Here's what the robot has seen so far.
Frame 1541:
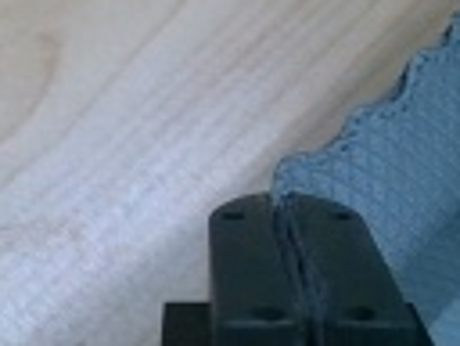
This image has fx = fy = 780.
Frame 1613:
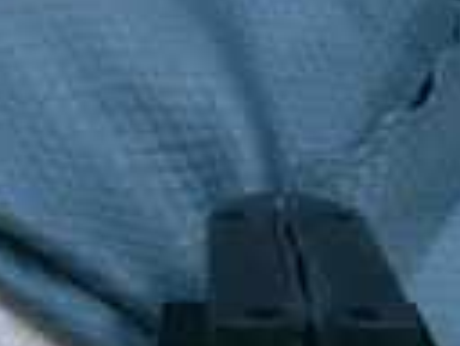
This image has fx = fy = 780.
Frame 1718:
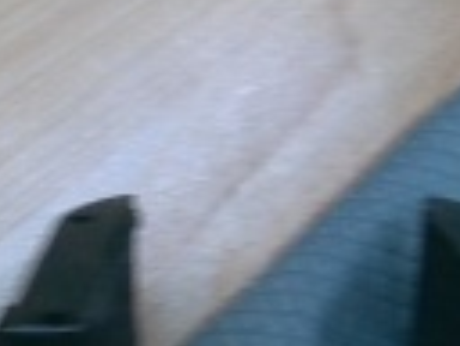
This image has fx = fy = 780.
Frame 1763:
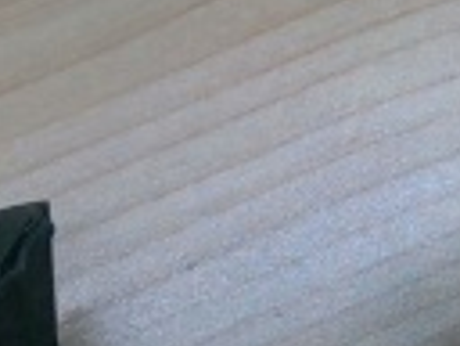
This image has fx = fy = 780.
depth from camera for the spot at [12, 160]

About 4.9 in.

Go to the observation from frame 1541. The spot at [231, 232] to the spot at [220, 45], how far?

About 3.3 in.

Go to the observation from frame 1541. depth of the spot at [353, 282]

About 3.3 in.

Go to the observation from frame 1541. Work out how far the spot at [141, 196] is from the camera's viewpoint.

About 5.9 in.

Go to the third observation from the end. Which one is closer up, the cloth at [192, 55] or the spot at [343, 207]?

The spot at [343, 207].

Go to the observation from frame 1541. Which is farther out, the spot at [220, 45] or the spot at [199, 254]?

The spot at [220, 45].

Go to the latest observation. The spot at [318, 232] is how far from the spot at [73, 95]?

About 1.9 in.

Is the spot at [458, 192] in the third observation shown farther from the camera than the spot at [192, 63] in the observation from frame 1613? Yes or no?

No.

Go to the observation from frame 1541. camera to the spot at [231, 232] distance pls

About 3.8 in.

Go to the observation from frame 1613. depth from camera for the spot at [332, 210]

About 3.9 in.

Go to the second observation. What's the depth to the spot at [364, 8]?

About 5.7 in.

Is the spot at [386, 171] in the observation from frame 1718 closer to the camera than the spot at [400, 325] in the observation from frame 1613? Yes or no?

No.

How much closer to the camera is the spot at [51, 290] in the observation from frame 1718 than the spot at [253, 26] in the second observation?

2.3 in.

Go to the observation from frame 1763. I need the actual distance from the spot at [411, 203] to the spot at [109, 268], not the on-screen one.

About 1.9 in.

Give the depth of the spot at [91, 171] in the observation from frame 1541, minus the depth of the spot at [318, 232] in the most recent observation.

1.3 in.

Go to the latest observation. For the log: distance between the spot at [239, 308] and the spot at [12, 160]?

About 1.7 in.

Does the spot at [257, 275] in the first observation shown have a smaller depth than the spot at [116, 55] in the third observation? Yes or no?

Yes.

